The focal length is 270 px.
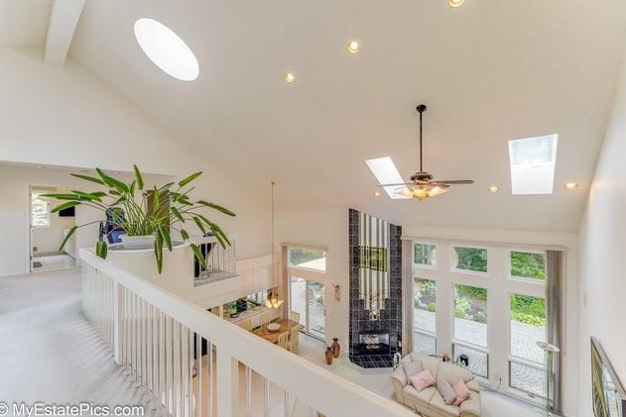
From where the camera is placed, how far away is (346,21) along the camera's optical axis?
2.75 metres

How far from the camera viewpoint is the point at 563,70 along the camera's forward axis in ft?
8.54

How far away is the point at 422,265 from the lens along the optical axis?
7044mm

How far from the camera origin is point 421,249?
710cm

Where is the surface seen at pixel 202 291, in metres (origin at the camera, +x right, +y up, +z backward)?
(-2.02, -1.53, -5.03)

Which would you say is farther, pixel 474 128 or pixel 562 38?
pixel 474 128

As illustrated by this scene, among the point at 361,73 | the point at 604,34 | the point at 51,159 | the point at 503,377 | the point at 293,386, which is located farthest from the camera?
the point at 503,377

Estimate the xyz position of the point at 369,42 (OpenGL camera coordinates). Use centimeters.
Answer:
(60, 177, -290)

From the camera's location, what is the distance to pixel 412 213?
251 inches

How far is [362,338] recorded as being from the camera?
7.36m

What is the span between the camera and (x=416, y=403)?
529 centimetres

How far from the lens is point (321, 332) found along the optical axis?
8.32 m

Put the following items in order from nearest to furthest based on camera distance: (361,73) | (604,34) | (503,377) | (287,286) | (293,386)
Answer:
1. (293,386)
2. (604,34)
3. (361,73)
4. (503,377)
5. (287,286)

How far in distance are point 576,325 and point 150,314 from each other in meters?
6.95

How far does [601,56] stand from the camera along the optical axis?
7.94ft

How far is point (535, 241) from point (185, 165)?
24.9 ft

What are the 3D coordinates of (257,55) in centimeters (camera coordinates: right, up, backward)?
(-71, 194, -346)

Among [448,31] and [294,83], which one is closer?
[448,31]

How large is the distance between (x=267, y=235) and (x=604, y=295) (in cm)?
738

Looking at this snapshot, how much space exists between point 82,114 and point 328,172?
181 inches

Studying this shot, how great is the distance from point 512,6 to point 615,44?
0.96m

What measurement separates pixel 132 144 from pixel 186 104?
1528 mm
